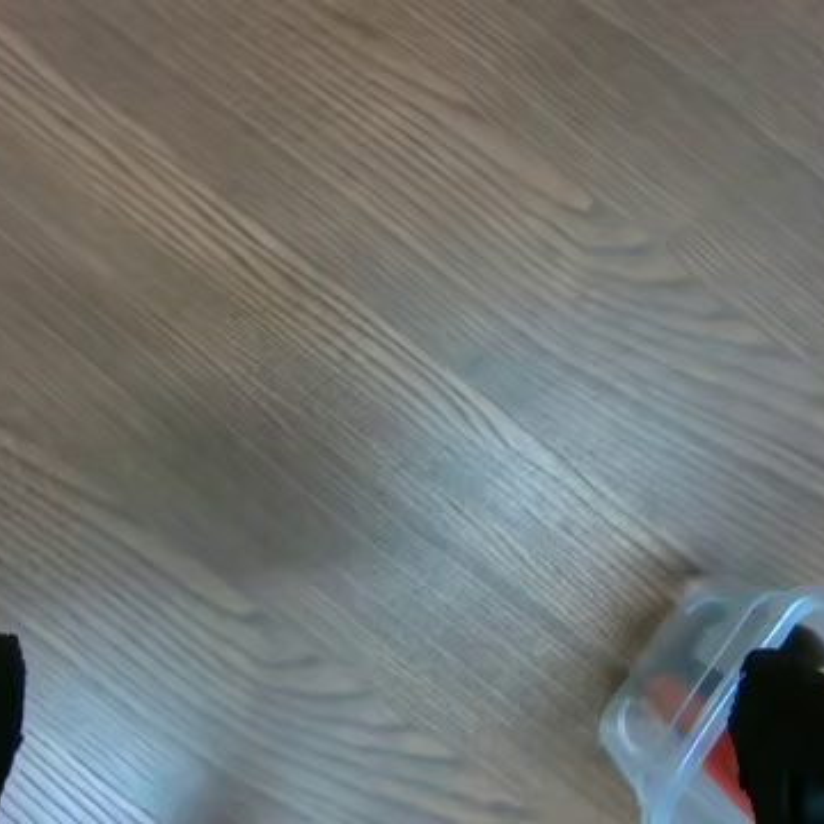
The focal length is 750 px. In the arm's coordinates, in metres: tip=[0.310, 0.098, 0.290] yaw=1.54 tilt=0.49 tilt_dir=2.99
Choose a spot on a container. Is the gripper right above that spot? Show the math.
Container: pixel (664, 717)
Spot straight below the gripper: (339, 495)
Offset right in the image ≈ 0.171 m
Offset up in the image ≈ -0.114 m
Image right, in the arm's axes = (cos(yaw), sin(yaw)) = (cos(1.54), sin(1.54)) = (0.031, 1.000)
Image up, in the arm's axes = (-sin(yaw), cos(yaw)) = (-1.000, 0.031)
Move = offset right * image right + offset up * image up = 0.171 * (0.031, 1.000) + (-0.114) * (-1.000, 0.031) = (0.119, 0.167) m
New position = tip + move = (0.310, 0.098) + (0.119, 0.167) = (0.429, 0.265) m
Length of the move = sqrt(0.119^2 + 0.167^2) = 0.205 m
Lined up (within 0.02 m)? 0.205 >= 0.02, so no
